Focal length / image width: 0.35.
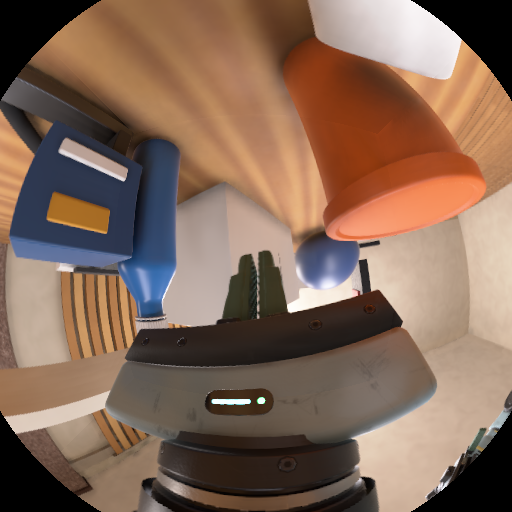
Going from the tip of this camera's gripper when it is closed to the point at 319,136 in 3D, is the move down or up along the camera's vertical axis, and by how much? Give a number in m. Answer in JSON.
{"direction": "up", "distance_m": 0.064}

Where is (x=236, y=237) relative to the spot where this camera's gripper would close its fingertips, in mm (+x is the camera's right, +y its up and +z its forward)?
(-30, 33, 110)

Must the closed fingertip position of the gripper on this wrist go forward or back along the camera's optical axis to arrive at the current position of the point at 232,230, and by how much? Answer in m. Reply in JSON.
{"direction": "forward", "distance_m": 0.104}

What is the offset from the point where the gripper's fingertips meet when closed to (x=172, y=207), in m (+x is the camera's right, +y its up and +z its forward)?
(-0.081, 0.052, 0.003)

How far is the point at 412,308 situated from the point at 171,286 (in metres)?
5.126

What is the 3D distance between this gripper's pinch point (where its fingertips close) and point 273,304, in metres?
0.068

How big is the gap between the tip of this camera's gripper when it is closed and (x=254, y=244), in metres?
0.162

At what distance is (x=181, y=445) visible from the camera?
0.073 feet

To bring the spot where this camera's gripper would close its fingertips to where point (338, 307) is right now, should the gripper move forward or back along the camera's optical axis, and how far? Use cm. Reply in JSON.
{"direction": "back", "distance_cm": 9.4}

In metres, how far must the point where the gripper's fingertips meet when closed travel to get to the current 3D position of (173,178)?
0.120

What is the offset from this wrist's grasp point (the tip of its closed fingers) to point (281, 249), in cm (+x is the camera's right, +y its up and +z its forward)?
(6.1, 2.2, 28.9)

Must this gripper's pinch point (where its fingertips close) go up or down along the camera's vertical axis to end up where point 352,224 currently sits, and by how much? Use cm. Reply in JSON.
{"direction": "up", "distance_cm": 2.1}

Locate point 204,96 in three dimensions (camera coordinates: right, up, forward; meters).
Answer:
(-0.045, 0.140, 0.110)

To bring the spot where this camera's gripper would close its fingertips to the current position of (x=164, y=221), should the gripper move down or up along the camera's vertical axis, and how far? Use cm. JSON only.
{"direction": "up", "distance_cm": 3.6}

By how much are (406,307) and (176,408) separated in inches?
199.86

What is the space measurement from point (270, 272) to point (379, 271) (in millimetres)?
4590

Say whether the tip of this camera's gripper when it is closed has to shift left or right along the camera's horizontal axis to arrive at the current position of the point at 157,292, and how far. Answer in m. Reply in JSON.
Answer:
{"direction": "left", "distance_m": 0.086}

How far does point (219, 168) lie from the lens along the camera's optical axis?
227 millimetres

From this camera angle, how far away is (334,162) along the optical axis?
64 mm

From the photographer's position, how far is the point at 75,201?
0.064m
